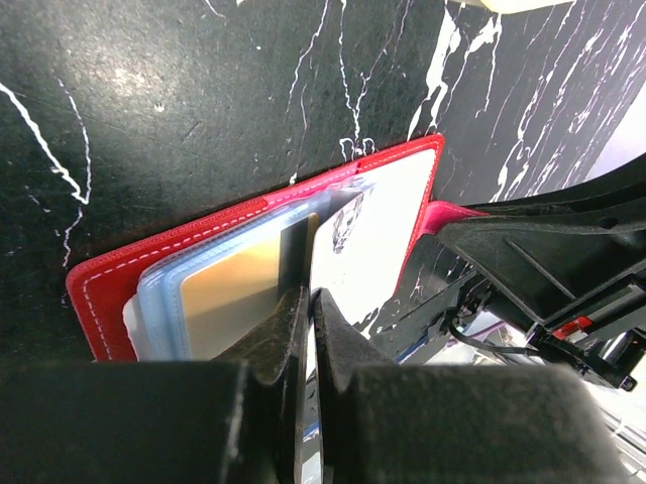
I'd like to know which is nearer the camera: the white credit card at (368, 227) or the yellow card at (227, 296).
yellow card

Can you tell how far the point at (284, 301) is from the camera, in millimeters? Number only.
125

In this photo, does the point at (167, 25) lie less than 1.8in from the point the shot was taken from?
No.

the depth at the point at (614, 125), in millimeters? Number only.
513

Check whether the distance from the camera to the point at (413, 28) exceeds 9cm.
Yes.

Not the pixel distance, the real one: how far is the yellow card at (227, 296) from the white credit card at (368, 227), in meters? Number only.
0.066

